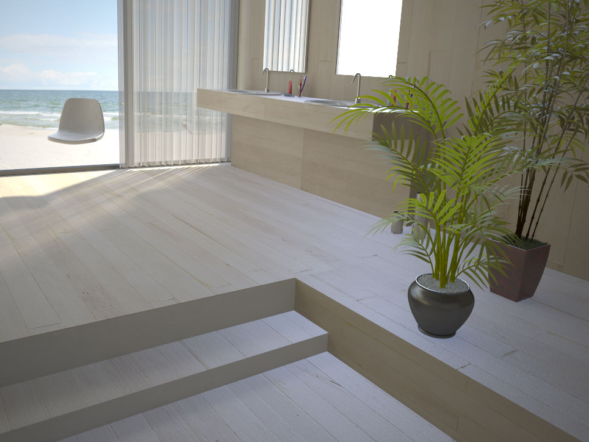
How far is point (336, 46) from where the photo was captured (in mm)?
4234

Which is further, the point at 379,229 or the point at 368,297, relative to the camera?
the point at 379,229

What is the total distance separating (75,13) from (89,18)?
341 millimetres

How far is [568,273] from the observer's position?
296 cm

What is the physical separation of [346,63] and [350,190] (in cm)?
100

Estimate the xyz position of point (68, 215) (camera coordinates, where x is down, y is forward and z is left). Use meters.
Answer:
(-0.04, 3.50, 1.47)

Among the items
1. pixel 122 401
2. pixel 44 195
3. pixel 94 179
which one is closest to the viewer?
pixel 122 401

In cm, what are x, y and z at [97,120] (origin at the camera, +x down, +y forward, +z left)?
(-83, 445, 163)

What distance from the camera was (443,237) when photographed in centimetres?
207

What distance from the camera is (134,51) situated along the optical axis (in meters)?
4.78

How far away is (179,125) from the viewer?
5162mm

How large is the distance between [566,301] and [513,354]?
27.7 inches

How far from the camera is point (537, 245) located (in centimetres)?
250

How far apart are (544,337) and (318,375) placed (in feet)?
3.08

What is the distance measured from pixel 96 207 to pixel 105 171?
131cm

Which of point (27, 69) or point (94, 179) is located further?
point (27, 69)

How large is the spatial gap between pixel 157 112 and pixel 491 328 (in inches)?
149

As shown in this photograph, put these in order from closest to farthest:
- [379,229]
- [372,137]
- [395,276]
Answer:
[395,276], [372,137], [379,229]

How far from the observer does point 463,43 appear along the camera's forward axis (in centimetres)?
329

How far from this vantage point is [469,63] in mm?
3281

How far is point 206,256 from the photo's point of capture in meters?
2.91

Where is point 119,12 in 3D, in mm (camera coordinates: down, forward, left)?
(-1812, 4603, 1524)

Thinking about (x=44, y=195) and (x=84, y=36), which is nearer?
(x=44, y=195)
